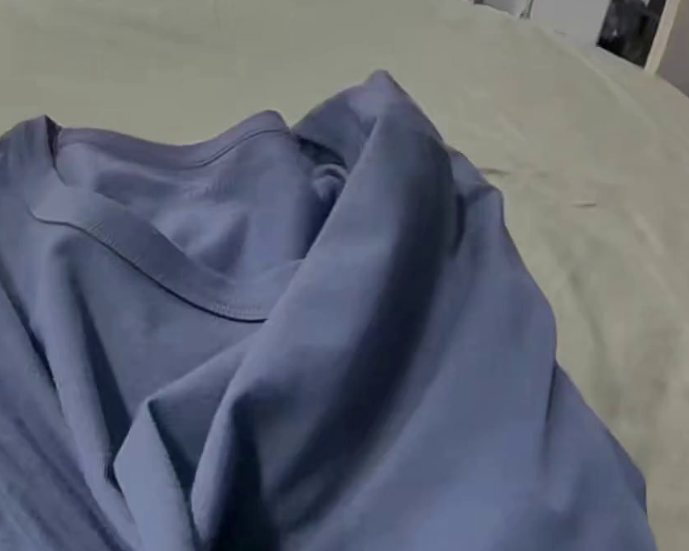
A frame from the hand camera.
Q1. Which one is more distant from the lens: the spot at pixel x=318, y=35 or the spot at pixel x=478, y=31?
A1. spot at pixel x=478, y=31

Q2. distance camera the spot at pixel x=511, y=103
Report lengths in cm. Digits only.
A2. 36.6

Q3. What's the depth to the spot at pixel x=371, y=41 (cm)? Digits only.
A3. 38.1

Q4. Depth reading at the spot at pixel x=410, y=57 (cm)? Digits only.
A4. 37.6

